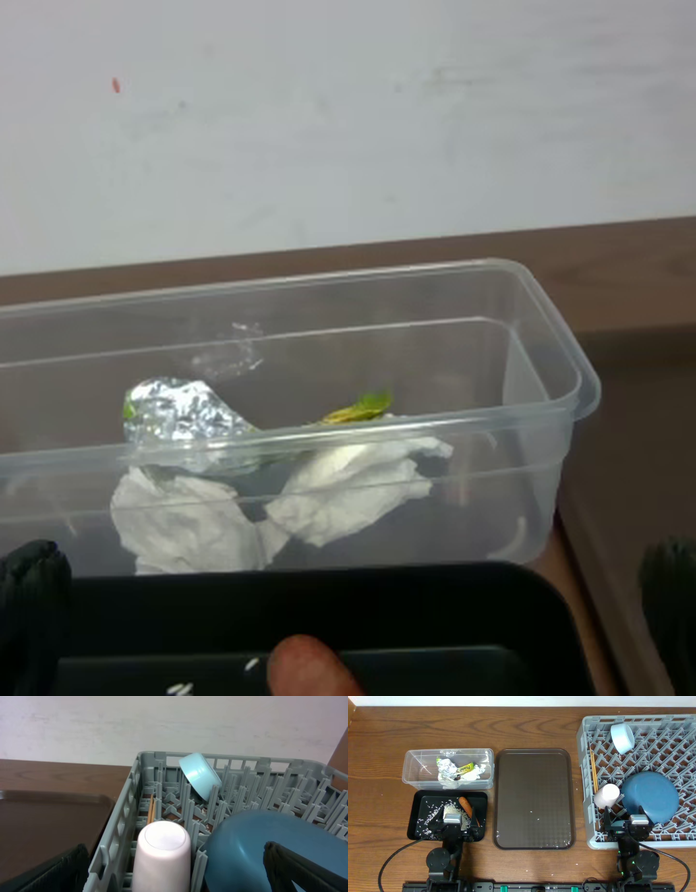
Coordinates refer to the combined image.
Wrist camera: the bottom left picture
From the tips of the fingers, how far is it to the plate @ [245, 840]? A rough figure will do.
Answer:
The fingertips are 14 cm from the plate @ [245, 840].
From the tips of the fingers, how far is it to the pink cup @ [162, 854]? A rough figure will do.
Answer:
The fingertips are 8 cm from the pink cup @ [162, 854].
From the tips of the fingers, how far is it to the chopsticks @ [151, 810]? A rough figure will do.
Answer:
The fingertips are 28 cm from the chopsticks @ [151, 810].
From the tips of the fingers, how far is it to the blue cup @ [201, 775]? A rough figure will do.
Answer:
The fingertips are 28 cm from the blue cup @ [201, 775].
